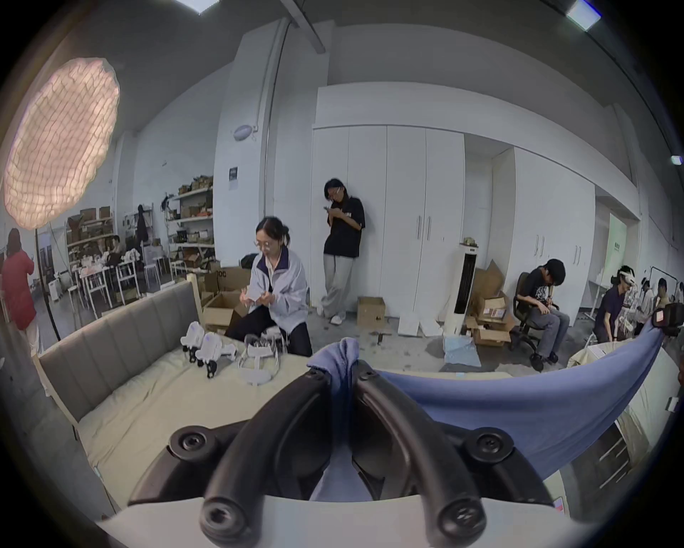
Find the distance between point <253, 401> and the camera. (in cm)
Looks like 70.4 centimeters.

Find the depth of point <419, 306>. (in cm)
That's 236.4 centimeters.

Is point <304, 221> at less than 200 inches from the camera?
Yes.

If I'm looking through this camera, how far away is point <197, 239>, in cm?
328.4 centimeters, roughly.

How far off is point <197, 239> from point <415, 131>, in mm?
Somewhere around 4055 millimeters.

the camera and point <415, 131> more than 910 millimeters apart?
Yes.

